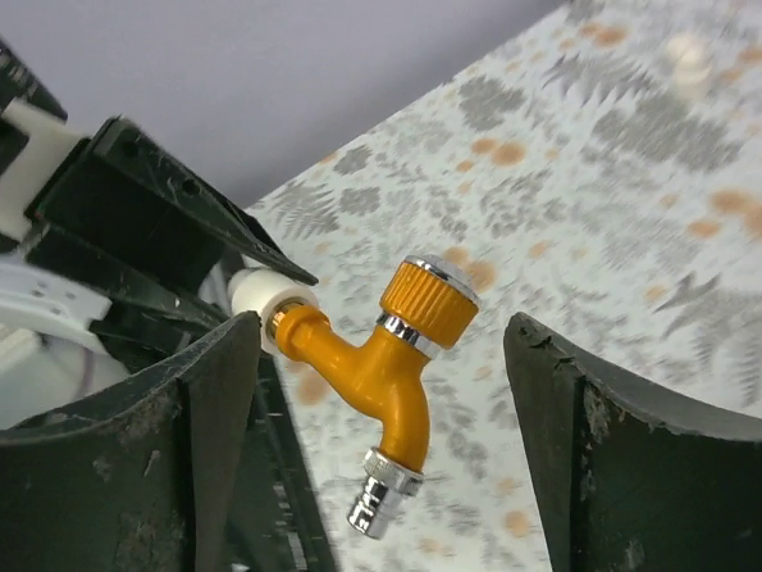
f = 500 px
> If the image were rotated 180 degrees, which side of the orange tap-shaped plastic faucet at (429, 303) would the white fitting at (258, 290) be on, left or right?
right
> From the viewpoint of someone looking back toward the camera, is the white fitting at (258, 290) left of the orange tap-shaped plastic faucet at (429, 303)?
no
